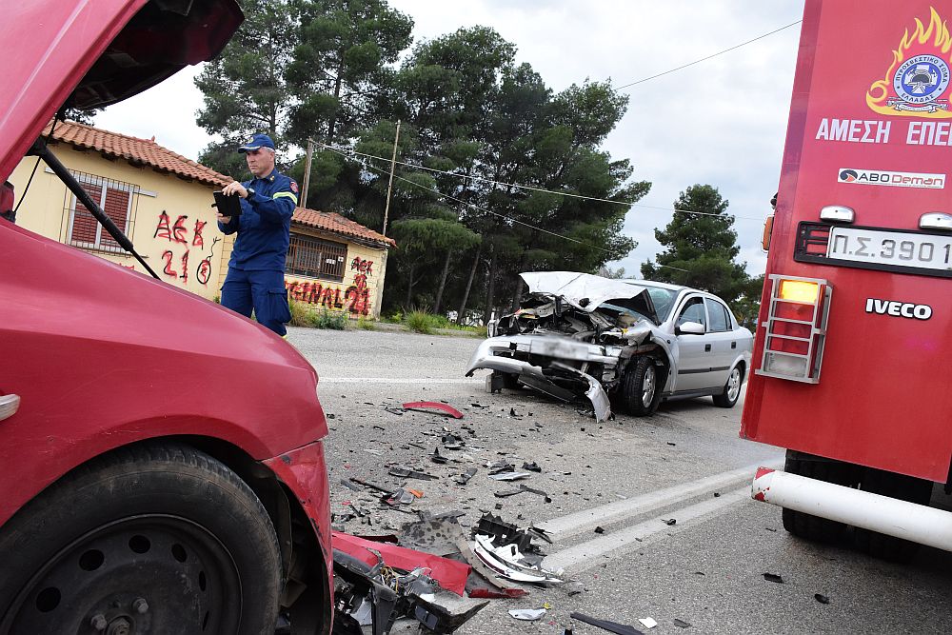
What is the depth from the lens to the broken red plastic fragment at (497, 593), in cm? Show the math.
Edges: (468, 592), (526, 592)
Real size across the view ≈ 26.7 cm
Apparent size = 526 - 468 = 58 px
Focal length ≈ 710 px
Depth = focal length · real size / apparent size = 710 · 26.7 / 58 = 326.8 cm
